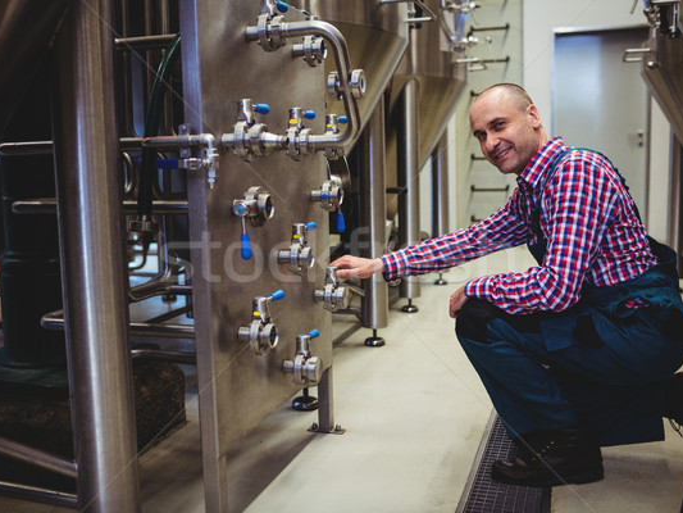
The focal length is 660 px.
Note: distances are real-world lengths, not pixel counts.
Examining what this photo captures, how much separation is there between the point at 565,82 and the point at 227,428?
5.74 meters

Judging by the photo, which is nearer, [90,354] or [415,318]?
[90,354]

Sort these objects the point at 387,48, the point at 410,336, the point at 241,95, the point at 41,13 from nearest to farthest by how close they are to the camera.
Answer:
the point at 41,13, the point at 241,95, the point at 387,48, the point at 410,336

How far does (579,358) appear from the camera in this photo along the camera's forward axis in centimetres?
147

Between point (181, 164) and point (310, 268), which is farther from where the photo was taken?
point (310, 268)

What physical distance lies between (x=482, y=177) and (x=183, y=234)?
13.5ft

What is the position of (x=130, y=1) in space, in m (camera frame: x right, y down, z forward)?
(-0.76, -0.91, 2.35)

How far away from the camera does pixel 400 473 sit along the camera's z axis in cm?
159

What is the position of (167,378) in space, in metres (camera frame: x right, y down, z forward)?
(-0.49, 0.34, 1.84)

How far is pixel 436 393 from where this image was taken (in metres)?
2.16

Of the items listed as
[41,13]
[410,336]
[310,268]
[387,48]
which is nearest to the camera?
[41,13]

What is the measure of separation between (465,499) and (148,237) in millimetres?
1622

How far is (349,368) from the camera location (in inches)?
96.6

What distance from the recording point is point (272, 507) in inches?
57.0

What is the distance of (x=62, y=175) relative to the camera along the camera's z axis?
3.63 ft

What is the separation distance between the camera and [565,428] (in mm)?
1540

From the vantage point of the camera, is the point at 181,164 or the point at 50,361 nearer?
the point at 181,164

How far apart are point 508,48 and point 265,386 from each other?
18.2 feet

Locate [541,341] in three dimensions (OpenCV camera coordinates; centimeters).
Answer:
(45, 19, 150)

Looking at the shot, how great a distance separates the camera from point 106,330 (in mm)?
1130

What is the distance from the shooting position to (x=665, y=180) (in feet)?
19.3

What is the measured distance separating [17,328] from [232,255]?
2.84ft

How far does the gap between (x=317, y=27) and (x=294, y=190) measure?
410mm
